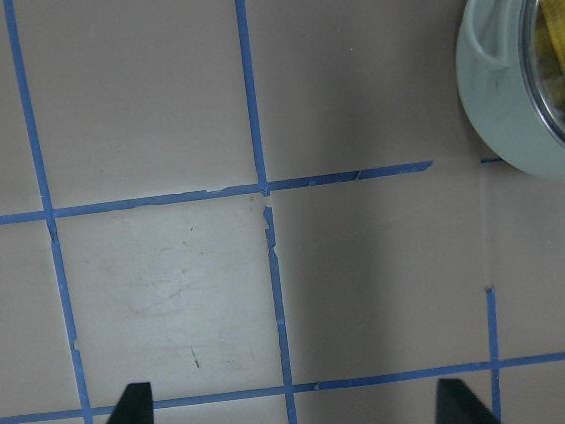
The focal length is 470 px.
approach-axis distance from fingertips to the lid at (547,19) = 27.5 centimeters
wrist-cam gripper alignment to the lid at (547,19) = 24.4 centimeters right, then 20.9 centimeters up
